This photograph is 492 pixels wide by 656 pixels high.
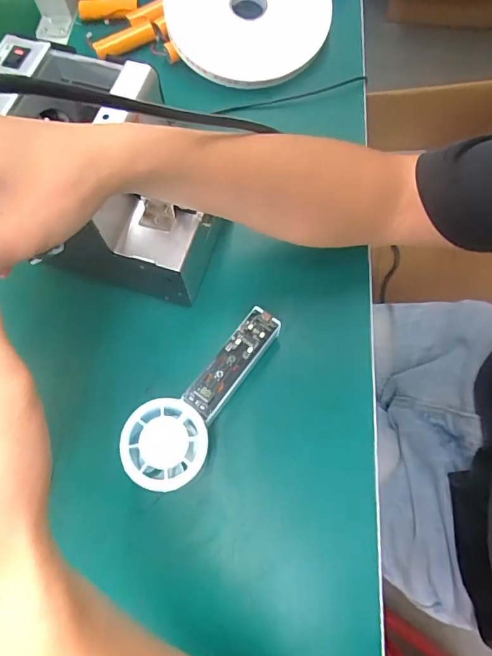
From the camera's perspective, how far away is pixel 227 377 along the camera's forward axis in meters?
0.34

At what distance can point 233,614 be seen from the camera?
34.3 centimetres

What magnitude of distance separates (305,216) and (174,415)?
0.17 metres

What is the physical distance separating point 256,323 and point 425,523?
0.983 ft

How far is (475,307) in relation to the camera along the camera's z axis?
22.98 inches

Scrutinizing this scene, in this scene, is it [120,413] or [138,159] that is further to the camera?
[120,413]

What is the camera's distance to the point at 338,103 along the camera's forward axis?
19.07 inches

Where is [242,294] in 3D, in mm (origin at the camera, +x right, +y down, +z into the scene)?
(-3, -31, 411)

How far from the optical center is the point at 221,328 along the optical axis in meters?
0.41

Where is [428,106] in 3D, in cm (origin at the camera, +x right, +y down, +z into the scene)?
(40.1, -48.6, 97.8)

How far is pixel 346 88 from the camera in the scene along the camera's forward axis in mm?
472

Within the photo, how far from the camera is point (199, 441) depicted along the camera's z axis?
32.5 centimetres

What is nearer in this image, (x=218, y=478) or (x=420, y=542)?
(x=218, y=478)

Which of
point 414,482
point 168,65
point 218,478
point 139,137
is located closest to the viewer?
point 139,137

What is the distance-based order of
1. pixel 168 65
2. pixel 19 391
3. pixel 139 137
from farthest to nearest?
pixel 168 65 > pixel 139 137 > pixel 19 391

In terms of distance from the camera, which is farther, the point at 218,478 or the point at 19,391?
the point at 218,478

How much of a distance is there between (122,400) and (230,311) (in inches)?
4.62

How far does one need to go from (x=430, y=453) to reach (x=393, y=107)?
77.2 centimetres

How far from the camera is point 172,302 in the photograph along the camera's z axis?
1.318ft

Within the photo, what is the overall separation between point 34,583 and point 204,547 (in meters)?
0.20

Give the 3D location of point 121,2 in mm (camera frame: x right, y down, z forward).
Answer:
(-148, -385, 497)

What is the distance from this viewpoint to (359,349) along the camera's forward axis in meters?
0.43

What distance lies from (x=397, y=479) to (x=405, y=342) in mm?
170
